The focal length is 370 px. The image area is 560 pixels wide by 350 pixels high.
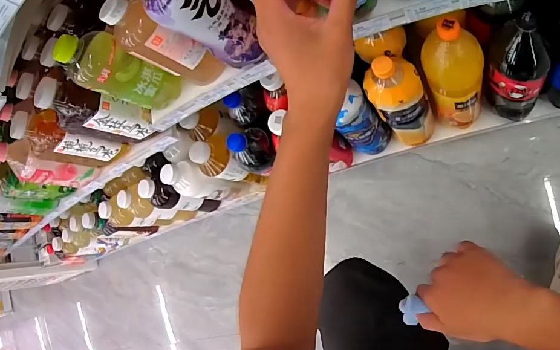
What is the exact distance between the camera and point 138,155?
60.7cm

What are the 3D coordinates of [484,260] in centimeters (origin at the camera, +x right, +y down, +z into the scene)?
(19.3, 7.7, 30.7)

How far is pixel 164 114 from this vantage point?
1.671 ft

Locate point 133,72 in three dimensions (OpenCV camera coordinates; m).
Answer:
(-0.181, -0.129, 0.416)

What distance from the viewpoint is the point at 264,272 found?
0.329 m

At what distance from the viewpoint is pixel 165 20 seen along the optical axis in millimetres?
322

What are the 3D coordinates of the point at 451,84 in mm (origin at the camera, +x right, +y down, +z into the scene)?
(252, -149, 516)

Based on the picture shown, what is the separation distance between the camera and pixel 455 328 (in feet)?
0.975

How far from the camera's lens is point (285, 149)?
317 mm

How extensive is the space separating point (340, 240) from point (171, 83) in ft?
1.854

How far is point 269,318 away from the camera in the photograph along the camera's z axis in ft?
1.057

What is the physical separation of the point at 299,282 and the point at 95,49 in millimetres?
351

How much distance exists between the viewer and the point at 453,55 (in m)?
0.458

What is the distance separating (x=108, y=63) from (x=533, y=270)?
869 millimetres

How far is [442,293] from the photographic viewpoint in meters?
0.324
